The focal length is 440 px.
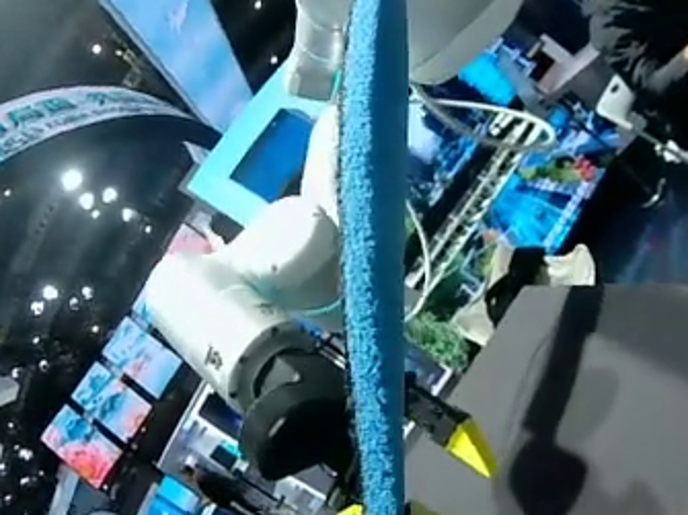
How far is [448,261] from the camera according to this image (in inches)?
90.89

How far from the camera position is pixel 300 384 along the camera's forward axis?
0.292 metres

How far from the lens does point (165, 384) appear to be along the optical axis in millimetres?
6118

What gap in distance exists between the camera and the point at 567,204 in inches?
91.86

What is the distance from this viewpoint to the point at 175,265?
16.71 inches

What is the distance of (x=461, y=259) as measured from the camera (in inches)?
90.53

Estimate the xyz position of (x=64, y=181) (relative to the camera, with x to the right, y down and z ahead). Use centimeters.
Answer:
(-325.1, -104.1, 426.8)

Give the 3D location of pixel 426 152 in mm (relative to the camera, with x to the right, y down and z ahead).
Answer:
(453, -616, 2443)

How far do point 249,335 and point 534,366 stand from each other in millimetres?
524

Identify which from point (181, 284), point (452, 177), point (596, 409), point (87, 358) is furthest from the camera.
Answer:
point (87, 358)

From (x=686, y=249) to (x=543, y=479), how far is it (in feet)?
5.554

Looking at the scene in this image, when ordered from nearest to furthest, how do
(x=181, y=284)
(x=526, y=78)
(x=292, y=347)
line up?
1. (x=292, y=347)
2. (x=181, y=284)
3. (x=526, y=78)

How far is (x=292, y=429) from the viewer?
0.864ft

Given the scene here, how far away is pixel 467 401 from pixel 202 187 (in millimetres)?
1919

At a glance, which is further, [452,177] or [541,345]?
[452,177]

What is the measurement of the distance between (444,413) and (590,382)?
1.158 ft

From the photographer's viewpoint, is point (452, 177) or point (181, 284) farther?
point (452, 177)

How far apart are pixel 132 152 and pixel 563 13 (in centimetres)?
530.1

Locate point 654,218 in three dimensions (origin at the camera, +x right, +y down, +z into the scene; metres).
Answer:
(1.629, -0.293, 1.908)

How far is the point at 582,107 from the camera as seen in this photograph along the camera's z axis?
7.569ft

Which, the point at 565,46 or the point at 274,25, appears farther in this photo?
the point at 274,25

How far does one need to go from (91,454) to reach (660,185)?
749.5 centimetres

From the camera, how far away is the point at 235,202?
230.4cm
